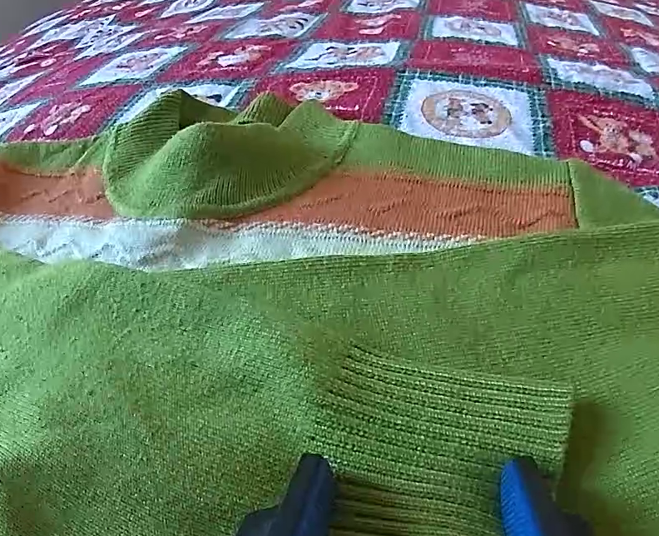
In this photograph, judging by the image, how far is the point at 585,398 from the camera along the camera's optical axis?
0.115m

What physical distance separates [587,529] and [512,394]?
0.041 metres

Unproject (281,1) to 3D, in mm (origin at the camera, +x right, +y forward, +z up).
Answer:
(-67, 548, 317)

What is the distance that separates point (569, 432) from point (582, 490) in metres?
0.016

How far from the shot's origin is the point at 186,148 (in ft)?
0.725

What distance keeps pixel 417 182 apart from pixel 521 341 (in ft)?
0.325

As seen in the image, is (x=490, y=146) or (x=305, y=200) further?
(x=490, y=146)

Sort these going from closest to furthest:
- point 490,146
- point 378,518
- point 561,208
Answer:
point 378,518
point 561,208
point 490,146

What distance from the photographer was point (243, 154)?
223mm

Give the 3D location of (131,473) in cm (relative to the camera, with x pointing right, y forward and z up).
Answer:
(-4.9, 11.0, -4.7)

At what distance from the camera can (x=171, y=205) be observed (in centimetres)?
21.2

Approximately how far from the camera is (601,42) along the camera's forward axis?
1.325 feet

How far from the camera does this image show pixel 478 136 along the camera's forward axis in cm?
25.6

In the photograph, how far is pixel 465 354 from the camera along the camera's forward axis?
132mm

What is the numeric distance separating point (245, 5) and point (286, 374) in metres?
0.549

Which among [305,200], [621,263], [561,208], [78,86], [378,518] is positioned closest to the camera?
[378,518]

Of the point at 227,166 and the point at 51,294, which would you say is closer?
the point at 51,294

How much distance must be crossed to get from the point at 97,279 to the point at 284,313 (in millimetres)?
71

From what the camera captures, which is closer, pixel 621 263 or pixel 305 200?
pixel 621 263

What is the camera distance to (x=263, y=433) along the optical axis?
0.381 feet

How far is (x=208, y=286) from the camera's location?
0.159 meters

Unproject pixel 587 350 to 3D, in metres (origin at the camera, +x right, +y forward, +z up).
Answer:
(0.070, 0.126, -0.022)

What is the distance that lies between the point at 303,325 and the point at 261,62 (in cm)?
28.6
